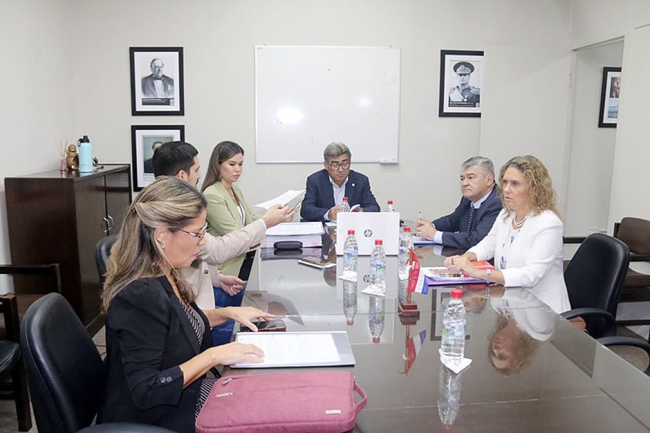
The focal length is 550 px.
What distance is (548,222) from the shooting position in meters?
2.42

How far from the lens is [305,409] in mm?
1229

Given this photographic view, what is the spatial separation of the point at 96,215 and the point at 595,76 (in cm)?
452

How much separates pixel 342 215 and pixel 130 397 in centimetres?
142

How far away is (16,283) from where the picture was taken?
3660mm

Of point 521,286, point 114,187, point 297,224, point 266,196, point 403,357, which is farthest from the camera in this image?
point 266,196

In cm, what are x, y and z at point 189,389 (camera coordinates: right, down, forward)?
(-39, 50, 161)

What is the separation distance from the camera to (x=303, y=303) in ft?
6.86

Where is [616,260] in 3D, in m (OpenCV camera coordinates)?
(1.24, 0.19, 2.34)

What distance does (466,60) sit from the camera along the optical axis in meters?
5.06

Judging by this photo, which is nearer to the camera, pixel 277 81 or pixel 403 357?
pixel 403 357

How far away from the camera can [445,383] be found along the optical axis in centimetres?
142

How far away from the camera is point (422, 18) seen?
498 centimetres

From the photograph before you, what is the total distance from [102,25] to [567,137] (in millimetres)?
4303

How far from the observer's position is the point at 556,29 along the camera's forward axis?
5133 mm

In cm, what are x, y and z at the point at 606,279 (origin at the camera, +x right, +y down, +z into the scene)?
(121, 27, 238)

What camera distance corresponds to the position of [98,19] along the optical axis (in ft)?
15.7

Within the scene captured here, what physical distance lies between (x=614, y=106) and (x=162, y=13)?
4.24 meters

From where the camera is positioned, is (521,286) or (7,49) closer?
(521,286)

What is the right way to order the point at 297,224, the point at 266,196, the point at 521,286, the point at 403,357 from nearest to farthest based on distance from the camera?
1. the point at 403,357
2. the point at 521,286
3. the point at 297,224
4. the point at 266,196

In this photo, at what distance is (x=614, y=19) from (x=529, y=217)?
283cm

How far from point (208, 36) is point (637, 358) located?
162 inches

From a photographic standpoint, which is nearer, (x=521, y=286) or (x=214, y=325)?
(x=214, y=325)
